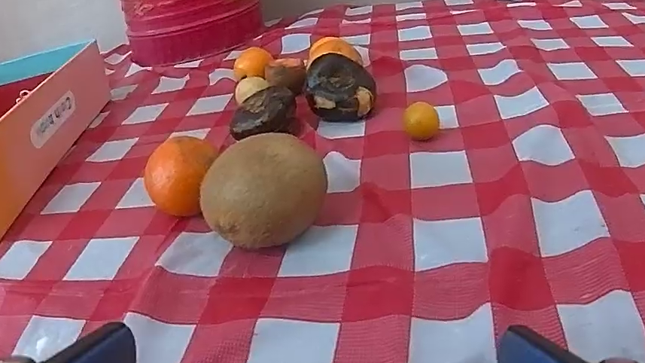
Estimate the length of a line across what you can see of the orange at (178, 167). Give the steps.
Actual span ≈ 3.9 cm
Edges: (164, 213), (189, 136)
Span in pixels = √((189 − 164)² + (213 − 136)²) = 81 px
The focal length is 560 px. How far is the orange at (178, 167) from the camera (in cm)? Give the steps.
Distance = focal length × actual span / span in pixels = 560 × 3.9 / 81 = 27.0 cm
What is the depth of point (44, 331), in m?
0.212
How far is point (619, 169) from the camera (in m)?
0.238
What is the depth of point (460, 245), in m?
0.216
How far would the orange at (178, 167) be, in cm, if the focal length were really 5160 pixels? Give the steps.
Distance = focal length × actual span / span in pixels = 5160 × 3.9 / 81 = 248.4 cm
